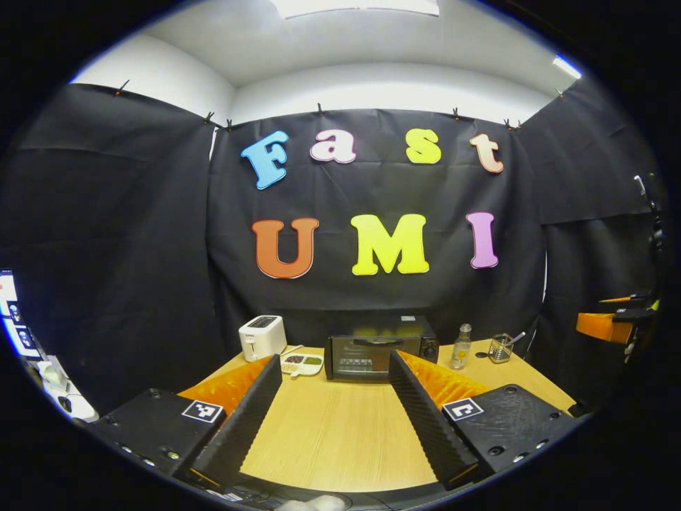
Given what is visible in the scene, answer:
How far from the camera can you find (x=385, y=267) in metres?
0.973

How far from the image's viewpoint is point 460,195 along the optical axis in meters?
0.904

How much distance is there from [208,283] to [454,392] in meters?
1.070

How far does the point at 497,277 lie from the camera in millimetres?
879

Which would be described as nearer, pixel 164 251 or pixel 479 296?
pixel 164 251

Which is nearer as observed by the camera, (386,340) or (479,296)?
(386,340)

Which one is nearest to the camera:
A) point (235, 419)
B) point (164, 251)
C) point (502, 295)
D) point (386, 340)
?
point (235, 419)

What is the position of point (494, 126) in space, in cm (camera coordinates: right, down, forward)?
(88.4, -84.6, 86.8)

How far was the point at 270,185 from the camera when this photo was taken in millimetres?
1004

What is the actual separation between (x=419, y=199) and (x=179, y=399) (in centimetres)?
105.4

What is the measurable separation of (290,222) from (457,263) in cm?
77.8

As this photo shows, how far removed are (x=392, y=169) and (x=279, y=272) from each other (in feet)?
2.436

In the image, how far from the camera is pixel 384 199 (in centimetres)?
96.8

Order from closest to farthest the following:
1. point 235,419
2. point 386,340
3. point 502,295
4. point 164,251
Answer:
point 235,419, point 386,340, point 164,251, point 502,295

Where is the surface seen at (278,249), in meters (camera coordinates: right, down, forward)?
(-0.281, -0.032, 0.998)

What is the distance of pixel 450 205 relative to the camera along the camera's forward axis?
0.921 meters

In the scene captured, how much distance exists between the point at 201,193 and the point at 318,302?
0.791 meters

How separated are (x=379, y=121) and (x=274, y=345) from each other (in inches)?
49.54

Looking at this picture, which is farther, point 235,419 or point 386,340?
point 386,340

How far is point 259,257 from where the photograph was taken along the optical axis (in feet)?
3.227

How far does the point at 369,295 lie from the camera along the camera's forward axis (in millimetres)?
962

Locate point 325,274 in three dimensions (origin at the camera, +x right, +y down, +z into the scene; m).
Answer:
(-0.064, 0.094, 0.990)

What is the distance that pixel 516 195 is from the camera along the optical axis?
863mm
